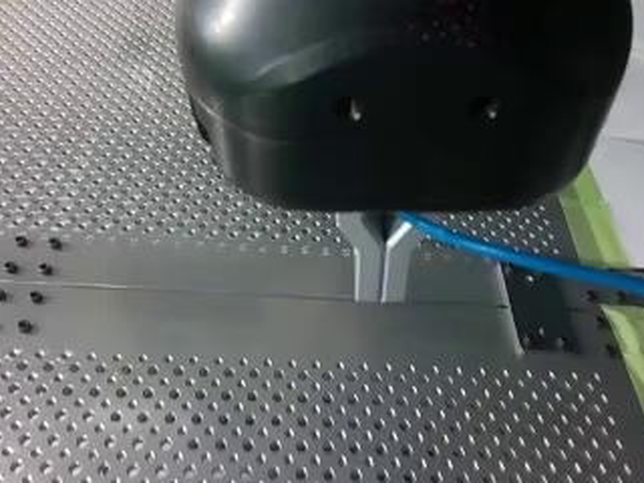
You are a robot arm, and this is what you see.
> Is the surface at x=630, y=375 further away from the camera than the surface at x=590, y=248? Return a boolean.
False
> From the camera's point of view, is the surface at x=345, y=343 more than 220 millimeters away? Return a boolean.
True
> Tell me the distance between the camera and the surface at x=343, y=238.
The camera's distance to the surface at x=343, y=238 comes out to 602 millimeters.
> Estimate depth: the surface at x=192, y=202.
The surface at x=192, y=202 lies at roughly 617 millimeters from the camera.
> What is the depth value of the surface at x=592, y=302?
In camera coordinates, the surface at x=592, y=302 has a depth of 571 millimeters.
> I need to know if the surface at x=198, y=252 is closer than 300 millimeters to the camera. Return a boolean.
False
